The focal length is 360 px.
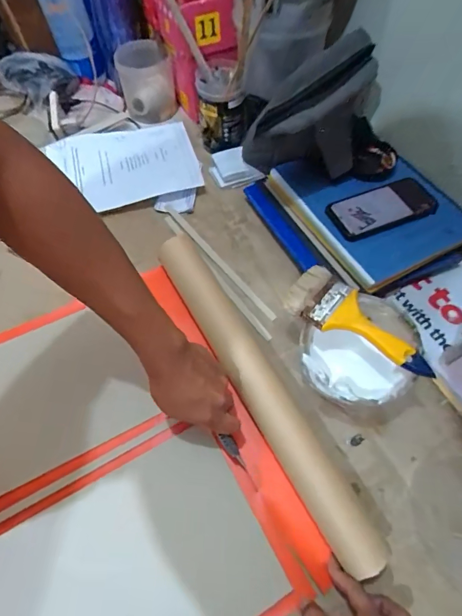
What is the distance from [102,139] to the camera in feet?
2.510

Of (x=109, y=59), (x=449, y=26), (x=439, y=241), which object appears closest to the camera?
(x=439, y=241)

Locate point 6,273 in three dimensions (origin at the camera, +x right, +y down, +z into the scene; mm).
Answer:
(-385, -58, 625)

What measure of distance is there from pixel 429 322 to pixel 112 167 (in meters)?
0.643

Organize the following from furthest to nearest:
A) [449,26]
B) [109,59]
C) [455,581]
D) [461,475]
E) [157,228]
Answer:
[109,59]
[449,26]
[157,228]
[461,475]
[455,581]

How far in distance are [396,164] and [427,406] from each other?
0.410 metres

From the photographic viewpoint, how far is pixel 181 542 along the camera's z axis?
501 mm

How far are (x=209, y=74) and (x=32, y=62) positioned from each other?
405 mm

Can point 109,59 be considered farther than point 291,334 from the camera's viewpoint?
Yes

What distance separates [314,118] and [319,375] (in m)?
0.355

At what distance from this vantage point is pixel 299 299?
47.3 cm

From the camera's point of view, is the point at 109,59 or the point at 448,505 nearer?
the point at 448,505

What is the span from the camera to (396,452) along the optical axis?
1.505ft

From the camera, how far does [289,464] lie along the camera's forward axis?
0.429 meters

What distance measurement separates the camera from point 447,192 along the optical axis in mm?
594

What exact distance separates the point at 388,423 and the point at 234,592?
291 millimetres

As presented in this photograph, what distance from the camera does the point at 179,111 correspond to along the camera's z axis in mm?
806

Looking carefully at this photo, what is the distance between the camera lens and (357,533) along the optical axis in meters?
0.382

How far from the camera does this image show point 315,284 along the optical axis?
1.568 feet

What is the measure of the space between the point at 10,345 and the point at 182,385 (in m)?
0.333

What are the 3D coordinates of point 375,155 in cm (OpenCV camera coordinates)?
(25.5, -26.9, 64.4)

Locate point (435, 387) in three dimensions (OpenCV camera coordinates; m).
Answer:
(0.275, 0.107, 0.491)

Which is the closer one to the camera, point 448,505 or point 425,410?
point 448,505
